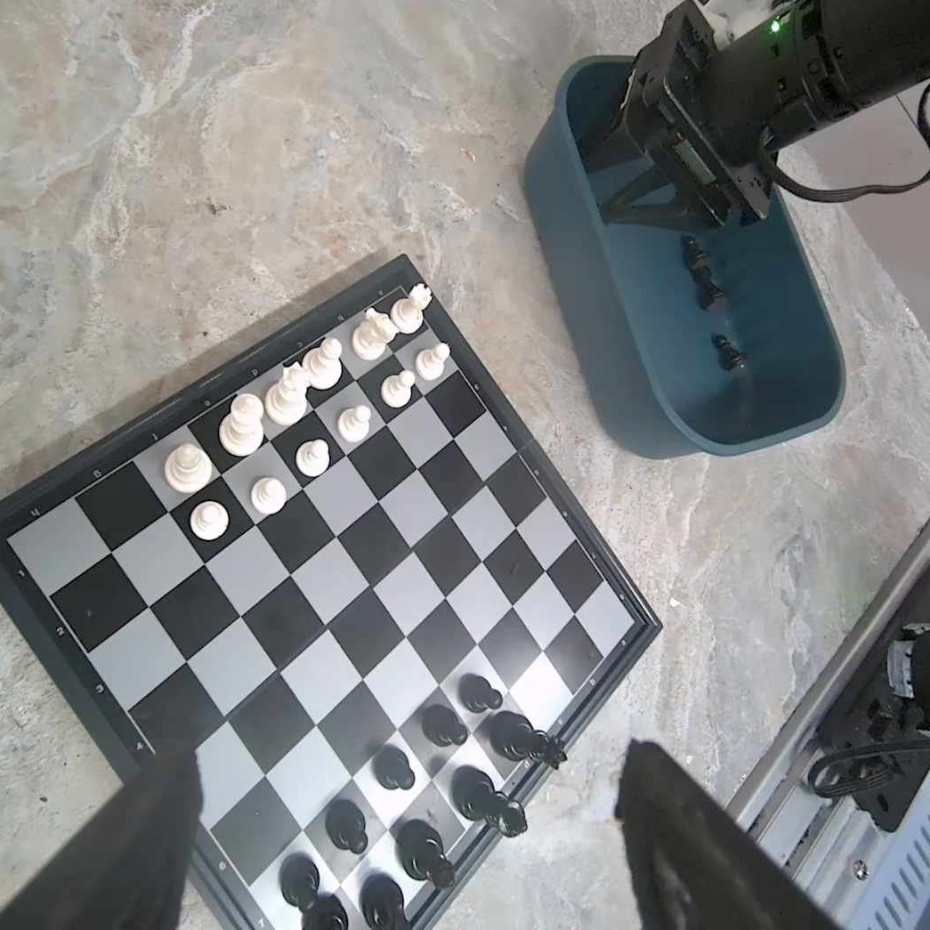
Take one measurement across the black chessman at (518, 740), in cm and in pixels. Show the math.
True size ≈ 3.9 cm
Endpoints: (489, 719), (557, 767)
Size in pixels = √((557 - 489)² + (767 - 719)²) = 83 px
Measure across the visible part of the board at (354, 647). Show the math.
True size ≈ 24.8 cm
Endpoints: (181, 392), (490, 847)
Size in pixels = √((490 - 181)² + (847 - 392)²) = 550 px
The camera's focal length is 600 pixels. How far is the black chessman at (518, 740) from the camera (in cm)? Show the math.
Depth = focal length · true size / size in pixels = 600 · 3.9 / 83 = 28.2 cm
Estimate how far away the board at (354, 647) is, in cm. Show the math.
Depth = focal length · true size / size in pixels = 600 · 24.8 / 550 = 27.1 cm
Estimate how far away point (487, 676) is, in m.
0.30
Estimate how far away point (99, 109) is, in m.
0.33
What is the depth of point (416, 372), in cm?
32.9
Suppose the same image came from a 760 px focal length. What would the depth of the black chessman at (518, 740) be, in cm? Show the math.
Depth = focal length · true size / size in pixels = 760 · 3.9 / 83 = 35.7 cm
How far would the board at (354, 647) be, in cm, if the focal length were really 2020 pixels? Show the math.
Depth = focal length · true size / size in pixels = 2020 · 24.8 / 550 = 91.1 cm
